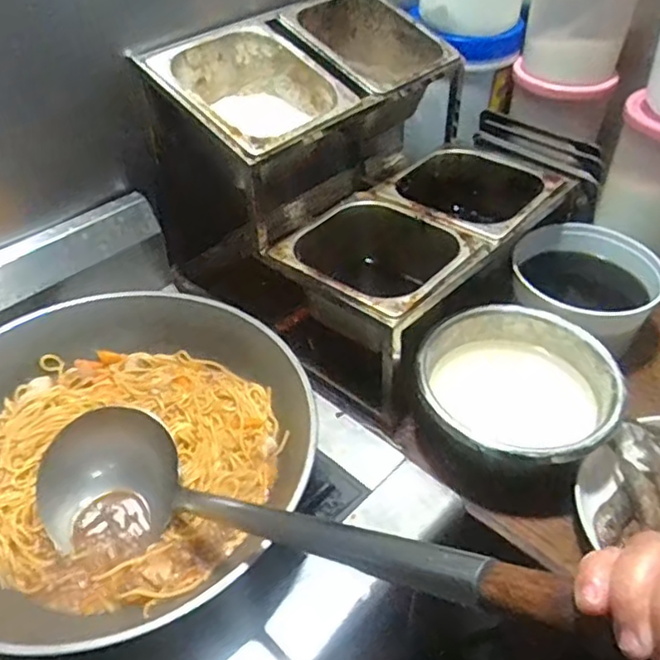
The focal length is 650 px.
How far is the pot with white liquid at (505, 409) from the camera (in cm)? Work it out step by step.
Endpoints: (410, 396), (626, 396)
Real size ≈ 21.9 cm
Apparent size = 626 - 410 = 216 px
Depth = focal length × real size / apparent size = 650 × 21.9 / 216 = 65.9 cm
